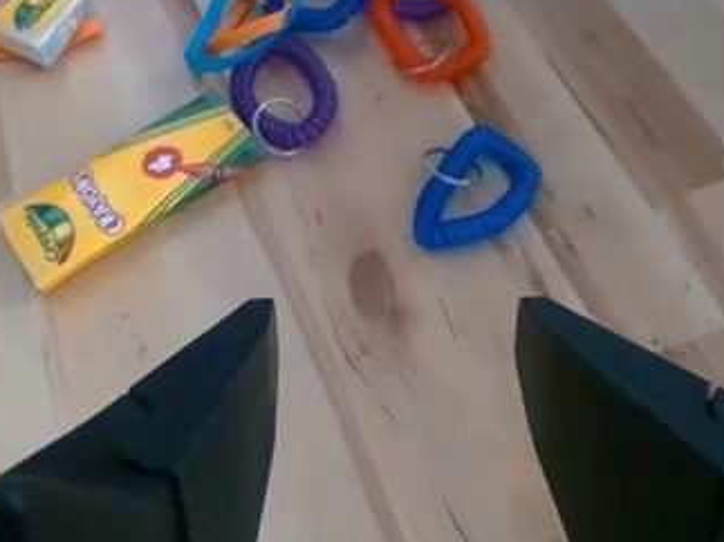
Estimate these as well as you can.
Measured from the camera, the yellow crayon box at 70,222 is 26.4 centimeters away.
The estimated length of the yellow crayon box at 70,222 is 9.5 centimeters.
